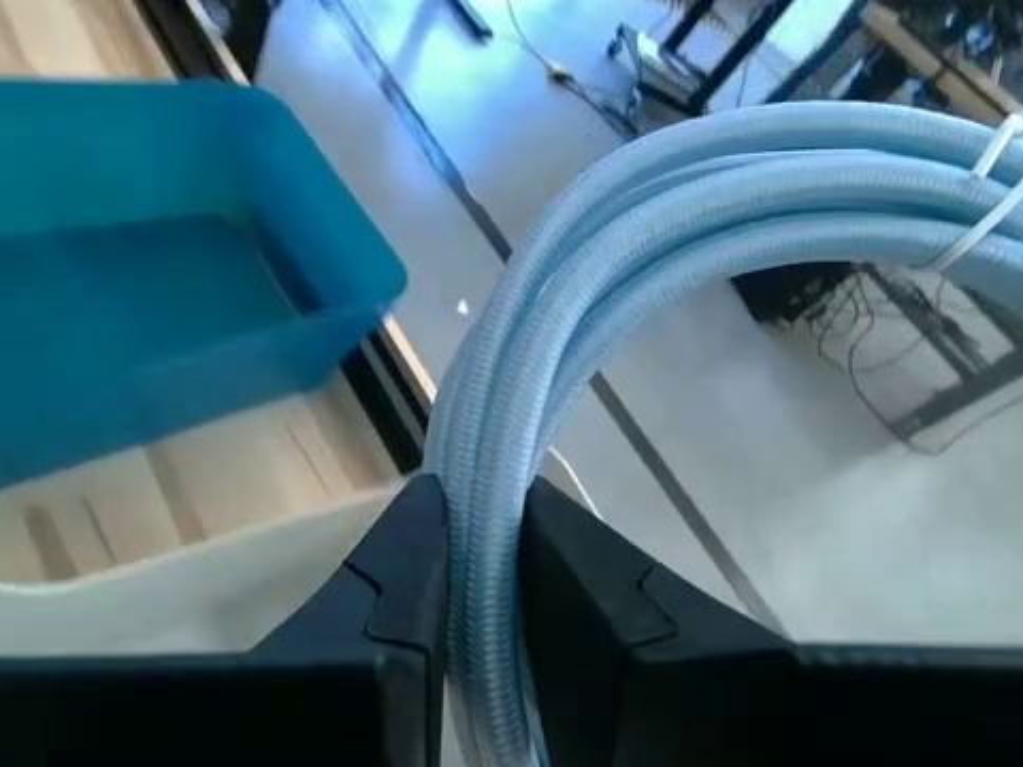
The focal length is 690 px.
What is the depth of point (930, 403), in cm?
245.5
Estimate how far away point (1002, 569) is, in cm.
217.6
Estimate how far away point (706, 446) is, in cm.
188.5
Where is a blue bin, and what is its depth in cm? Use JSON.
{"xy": [88, 265], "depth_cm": 28.8}
